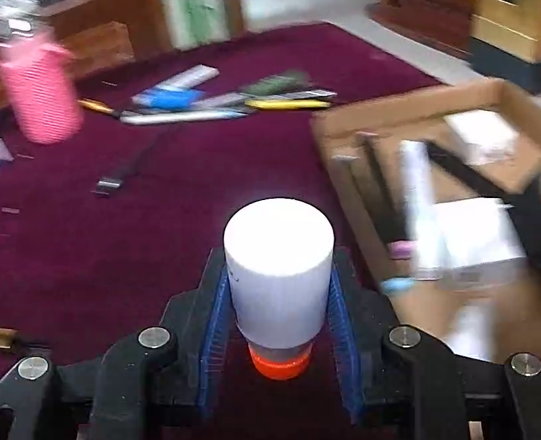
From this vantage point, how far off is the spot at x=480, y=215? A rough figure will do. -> about 10 inches
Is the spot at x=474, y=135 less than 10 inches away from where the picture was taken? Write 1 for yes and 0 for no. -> 0
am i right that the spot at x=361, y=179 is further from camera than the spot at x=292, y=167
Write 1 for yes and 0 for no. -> 0
